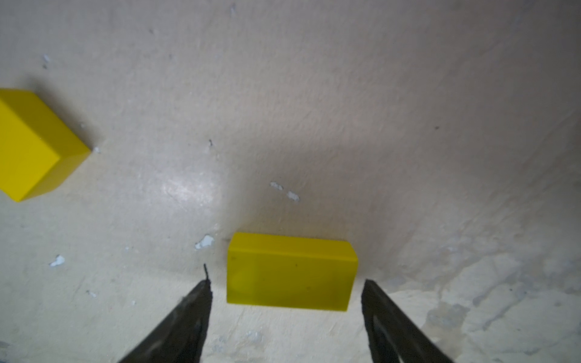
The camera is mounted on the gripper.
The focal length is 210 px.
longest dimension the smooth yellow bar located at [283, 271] around 6.0 centimetres
